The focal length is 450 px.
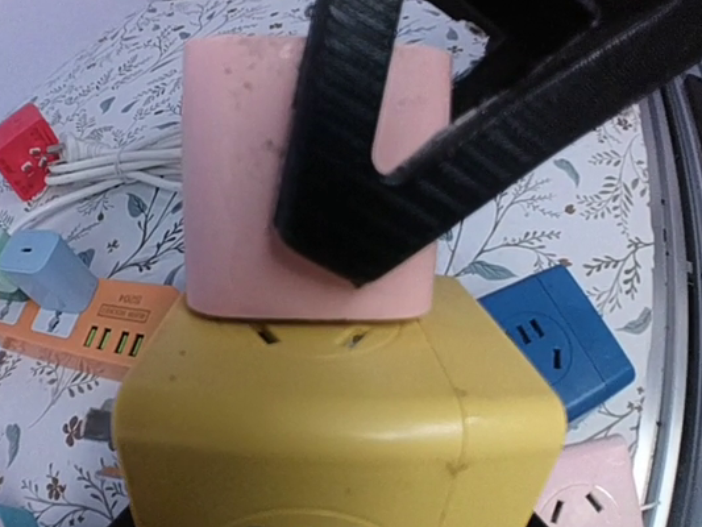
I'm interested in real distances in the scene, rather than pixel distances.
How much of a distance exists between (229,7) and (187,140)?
586 millimetres

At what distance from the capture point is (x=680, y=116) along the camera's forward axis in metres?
0.319

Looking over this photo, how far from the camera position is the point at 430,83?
0.194 ft

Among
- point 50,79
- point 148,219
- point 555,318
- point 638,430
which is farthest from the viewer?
point 50,79

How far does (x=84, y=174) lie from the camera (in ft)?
0.977

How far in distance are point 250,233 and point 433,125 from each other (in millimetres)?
30

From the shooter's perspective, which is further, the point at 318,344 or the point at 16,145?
the point at 16,145

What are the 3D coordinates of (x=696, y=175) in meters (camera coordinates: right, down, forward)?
(0.268, -0.066, 0.273)

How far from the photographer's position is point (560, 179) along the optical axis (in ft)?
0.915

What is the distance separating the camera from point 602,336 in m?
0.152

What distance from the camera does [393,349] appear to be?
6.3 cm

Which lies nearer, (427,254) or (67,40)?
(427,254)

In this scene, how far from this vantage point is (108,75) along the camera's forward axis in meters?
0.454

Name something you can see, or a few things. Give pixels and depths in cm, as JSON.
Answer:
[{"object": "yellow socket", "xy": [341, 436], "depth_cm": 4.8}, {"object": "plug", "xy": [236, 186], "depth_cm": 6.0}]

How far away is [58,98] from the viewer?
443mm

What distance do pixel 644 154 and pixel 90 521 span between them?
1.411ft

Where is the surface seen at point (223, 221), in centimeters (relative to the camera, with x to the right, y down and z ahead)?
(-1.8, -0.6, 6.1)

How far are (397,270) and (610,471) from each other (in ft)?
0.394
